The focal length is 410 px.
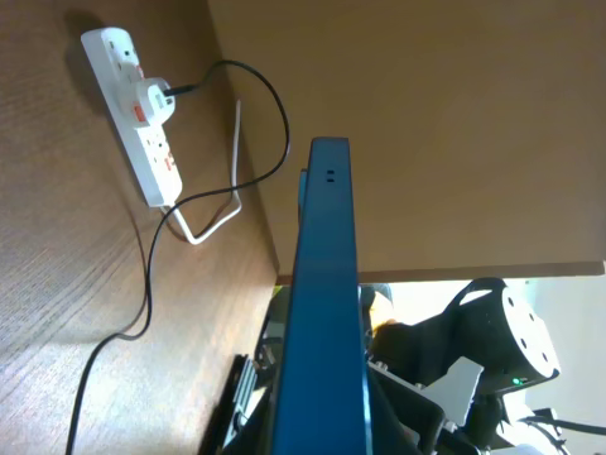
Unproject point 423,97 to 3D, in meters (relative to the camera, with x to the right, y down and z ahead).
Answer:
(0.232, -0.248, 0.769)

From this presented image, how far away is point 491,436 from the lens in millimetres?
289

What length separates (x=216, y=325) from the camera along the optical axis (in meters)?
0.681

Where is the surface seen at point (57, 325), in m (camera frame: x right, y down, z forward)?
(-0.217, 0.087, 0.379)

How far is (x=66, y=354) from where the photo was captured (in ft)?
1.260

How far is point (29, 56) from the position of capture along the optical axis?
384 millimetres

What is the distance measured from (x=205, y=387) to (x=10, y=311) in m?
0.343

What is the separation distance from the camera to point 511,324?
0.734ft

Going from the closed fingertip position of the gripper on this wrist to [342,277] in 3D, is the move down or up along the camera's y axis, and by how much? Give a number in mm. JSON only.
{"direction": "up", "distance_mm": 23}

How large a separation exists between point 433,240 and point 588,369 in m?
2.958

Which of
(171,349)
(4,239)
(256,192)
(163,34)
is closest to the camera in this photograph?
(4,239)

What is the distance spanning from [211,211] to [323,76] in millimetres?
340

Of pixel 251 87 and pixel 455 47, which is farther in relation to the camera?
pixel 251 87

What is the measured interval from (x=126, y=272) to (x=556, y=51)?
765 millimetres

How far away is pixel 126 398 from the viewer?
0.457m

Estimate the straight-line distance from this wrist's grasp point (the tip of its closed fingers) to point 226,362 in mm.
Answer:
652

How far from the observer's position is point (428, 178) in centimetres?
84.9

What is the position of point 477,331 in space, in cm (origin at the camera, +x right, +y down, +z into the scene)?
(10.3, 6.1, 23.3)

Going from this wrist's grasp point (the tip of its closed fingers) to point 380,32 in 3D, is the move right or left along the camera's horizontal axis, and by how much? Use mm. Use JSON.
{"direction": "right", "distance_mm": 135}

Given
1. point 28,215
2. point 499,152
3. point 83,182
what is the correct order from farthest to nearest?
1. point 499,152
2. point 83,182
3. point 28,215

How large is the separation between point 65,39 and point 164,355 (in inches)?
14.61

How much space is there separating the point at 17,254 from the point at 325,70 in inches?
24.01

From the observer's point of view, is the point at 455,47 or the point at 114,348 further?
the point at 455,47

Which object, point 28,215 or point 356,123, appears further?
point 356,123

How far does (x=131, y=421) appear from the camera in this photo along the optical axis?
0.459 metres

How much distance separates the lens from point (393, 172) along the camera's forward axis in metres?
0.859

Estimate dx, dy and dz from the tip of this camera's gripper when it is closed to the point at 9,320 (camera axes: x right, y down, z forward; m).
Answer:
(-0.235, 0.039, 0.242)
